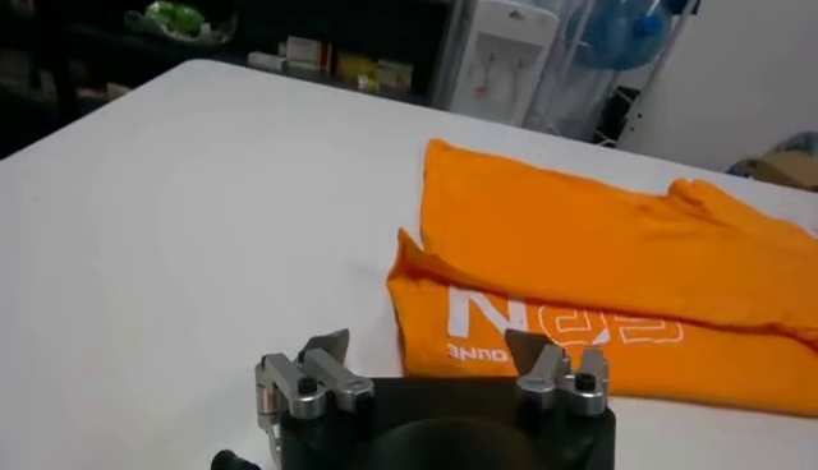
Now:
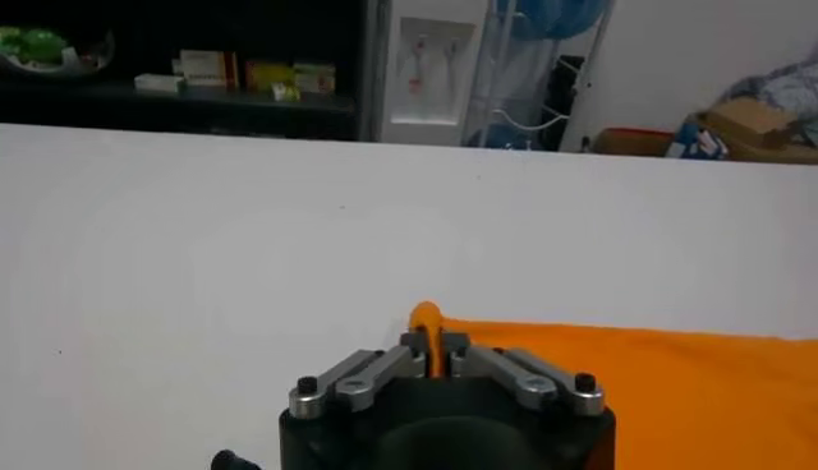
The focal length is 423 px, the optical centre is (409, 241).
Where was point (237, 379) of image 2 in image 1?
[376, 195]
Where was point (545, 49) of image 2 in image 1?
[604, 78]
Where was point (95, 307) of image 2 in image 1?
[303, 156]
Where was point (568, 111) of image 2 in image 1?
[616, 137]
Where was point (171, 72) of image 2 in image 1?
[277, 52]
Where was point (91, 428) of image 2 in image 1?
[314, 195]
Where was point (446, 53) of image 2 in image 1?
[513, 68]
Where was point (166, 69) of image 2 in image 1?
[273, 50]
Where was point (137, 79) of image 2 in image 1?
[250, 55]
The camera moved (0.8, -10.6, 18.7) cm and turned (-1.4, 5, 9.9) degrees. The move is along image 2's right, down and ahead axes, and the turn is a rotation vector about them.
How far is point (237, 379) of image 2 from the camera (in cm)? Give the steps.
Same point in image 1: (376, 195)
Lens distortion: small
With the camera's turn undone = (376, 195) rotated by (1.4, -5, -9.9) degrees = (330, 194)
Disparity in y = 194 - 379 = -185 px
Pixels from centre = 194 - 241 = -47 px
Depth = (focal length * move down - pixels from centre * move ahead) / disparity = (423 * (-10.6) - (-47) * 18.7) / (-185) = (-4483.8 - (-878.9)) / (-185) = -3604.9 / (-185) = 19.5 cm
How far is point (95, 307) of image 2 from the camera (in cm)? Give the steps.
Same point in image 1: (303, 156)
Lens distortion: small
With the camera's turn undone = (303, 156) rotated by (1.4, -5, -9.9) degrees = (248, 166)
Disparity in x = 248 - 95 = 153 px
Pixels from centre = 248 - 409 = -161 px
Depth = (focal length * move right - pixels from centre * move ahead) / disparity = (423 * 0.8 - (-161) * 18.7) / 153 = (338.4 - (-3010.7)) / 153 = 3349.1 / 153 = 21.9 cm
